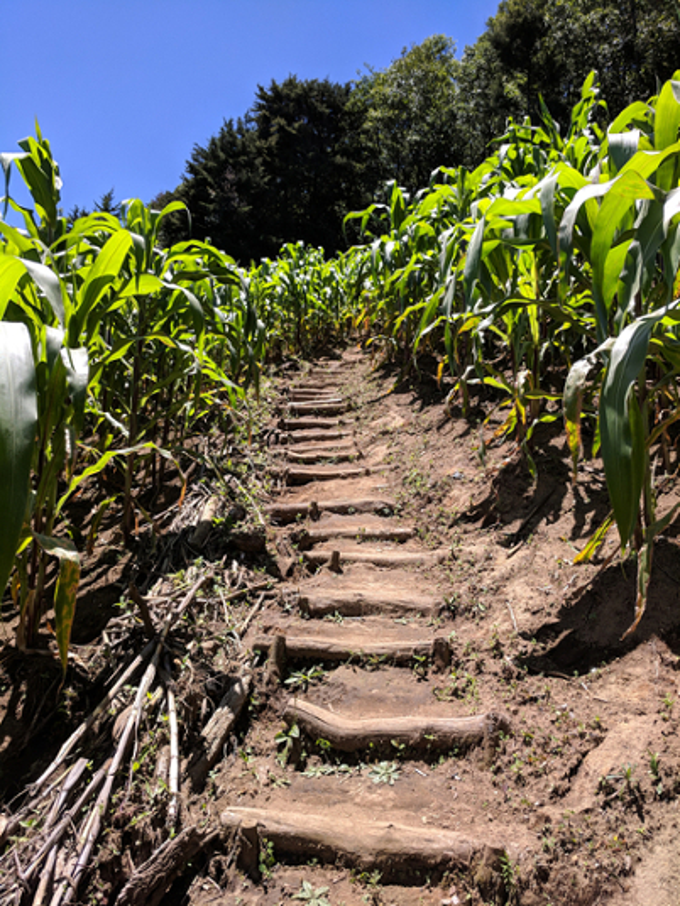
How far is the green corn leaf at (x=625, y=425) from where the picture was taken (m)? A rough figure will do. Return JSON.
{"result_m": 1.4}
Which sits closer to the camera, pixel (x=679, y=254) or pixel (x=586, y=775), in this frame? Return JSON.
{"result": "pixel (x=679, y=254)"}
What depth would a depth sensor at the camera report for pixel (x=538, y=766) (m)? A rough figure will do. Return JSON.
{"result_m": 2.0}
